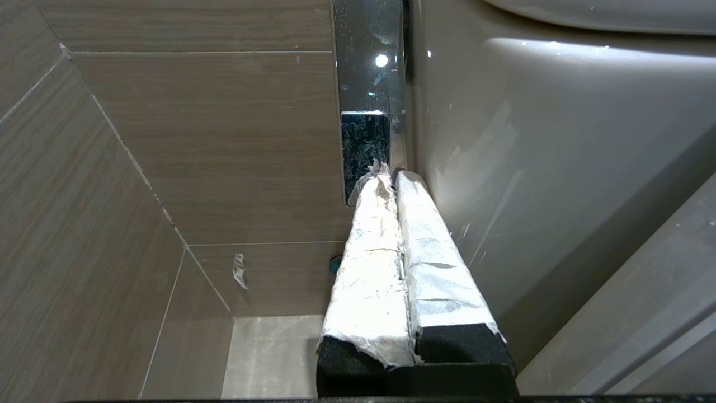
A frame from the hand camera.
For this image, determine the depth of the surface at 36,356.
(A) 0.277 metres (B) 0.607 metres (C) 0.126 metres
A
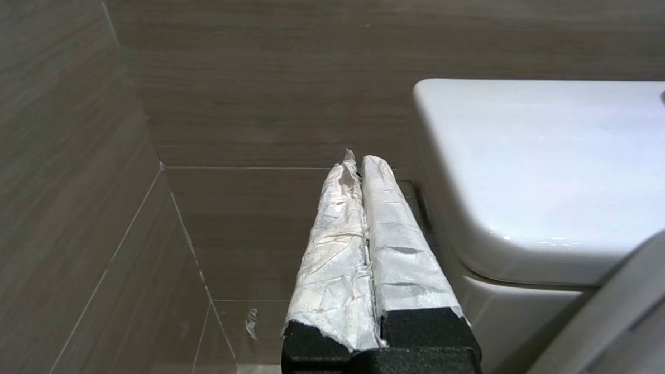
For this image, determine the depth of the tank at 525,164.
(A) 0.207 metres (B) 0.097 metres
A
